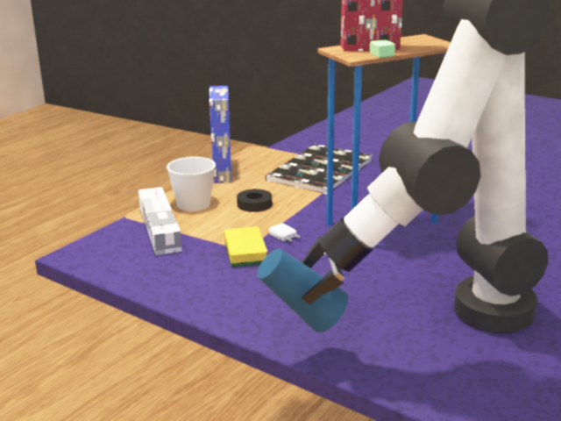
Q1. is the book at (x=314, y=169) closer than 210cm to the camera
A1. yes

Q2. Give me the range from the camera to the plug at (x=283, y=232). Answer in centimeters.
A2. 136

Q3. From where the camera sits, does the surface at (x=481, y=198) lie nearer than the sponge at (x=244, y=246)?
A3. yes

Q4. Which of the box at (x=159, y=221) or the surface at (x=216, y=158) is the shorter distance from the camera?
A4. box at (x=159, y=221)

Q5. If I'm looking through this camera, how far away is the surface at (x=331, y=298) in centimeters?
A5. 100

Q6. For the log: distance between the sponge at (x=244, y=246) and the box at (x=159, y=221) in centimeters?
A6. 16

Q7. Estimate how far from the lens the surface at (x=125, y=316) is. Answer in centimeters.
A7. 285

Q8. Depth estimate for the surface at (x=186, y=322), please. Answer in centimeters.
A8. 113

